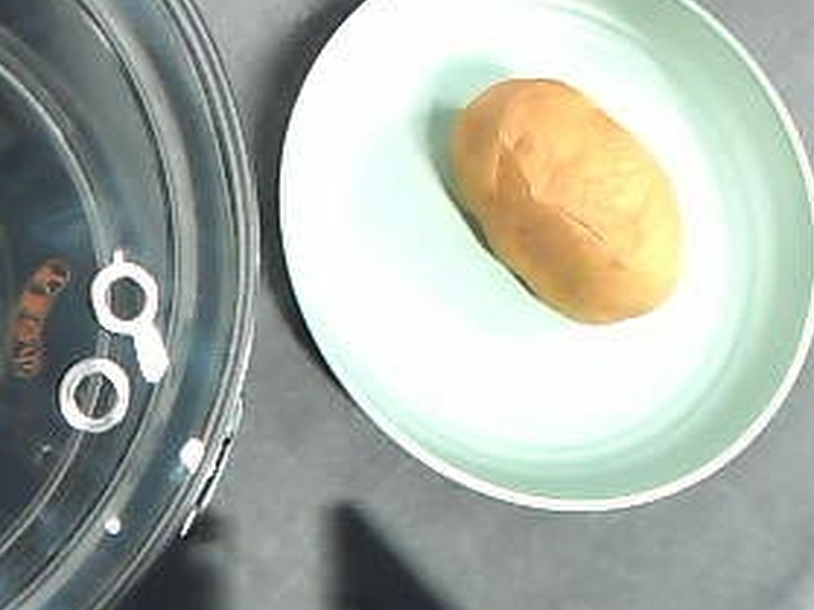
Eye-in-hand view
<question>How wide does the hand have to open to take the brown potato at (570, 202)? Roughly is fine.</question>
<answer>61 millimeters</answer>
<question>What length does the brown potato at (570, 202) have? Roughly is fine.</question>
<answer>93 millimeters</answer>
